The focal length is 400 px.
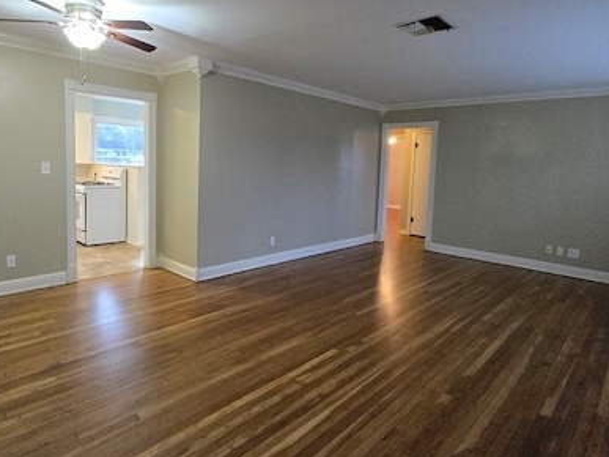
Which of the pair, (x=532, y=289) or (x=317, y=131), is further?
(x=317, y=131)

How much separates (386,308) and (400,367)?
3.85 feet

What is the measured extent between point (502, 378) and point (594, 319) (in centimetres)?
184

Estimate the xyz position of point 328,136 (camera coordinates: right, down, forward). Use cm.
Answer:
(34, -140, 595)

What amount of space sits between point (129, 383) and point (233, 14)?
2573 mm

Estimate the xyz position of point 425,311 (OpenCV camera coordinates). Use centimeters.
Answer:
(113, 76, 396)

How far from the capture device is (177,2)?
8.45ft

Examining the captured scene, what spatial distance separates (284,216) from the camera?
5.50 metres

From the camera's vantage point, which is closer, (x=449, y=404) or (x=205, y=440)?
(x=205, y=440)

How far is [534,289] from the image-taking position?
15.9 feet

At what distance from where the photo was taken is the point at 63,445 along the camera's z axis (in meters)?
1.95

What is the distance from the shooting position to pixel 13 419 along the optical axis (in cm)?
209

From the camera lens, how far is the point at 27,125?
3692mm

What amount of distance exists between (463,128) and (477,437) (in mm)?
4960

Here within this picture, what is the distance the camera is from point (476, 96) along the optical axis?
573 cm

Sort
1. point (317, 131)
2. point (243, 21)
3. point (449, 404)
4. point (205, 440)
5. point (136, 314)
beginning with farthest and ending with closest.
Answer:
1. point (317, 131)
2. point (136, 314)
3. point (243, 21)
4. point (449, 404)
5. point (205, 440)

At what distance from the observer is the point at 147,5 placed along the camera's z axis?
263 centimetres

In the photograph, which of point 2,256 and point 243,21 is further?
point 2,256

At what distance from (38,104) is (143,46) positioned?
70.0 inches

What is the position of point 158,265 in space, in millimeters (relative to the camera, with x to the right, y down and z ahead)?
(-1863, 443, 5045)

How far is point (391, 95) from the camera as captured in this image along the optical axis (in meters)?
5.84

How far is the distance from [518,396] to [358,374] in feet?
3.14

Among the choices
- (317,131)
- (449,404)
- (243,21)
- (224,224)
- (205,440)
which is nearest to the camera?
(205,440)
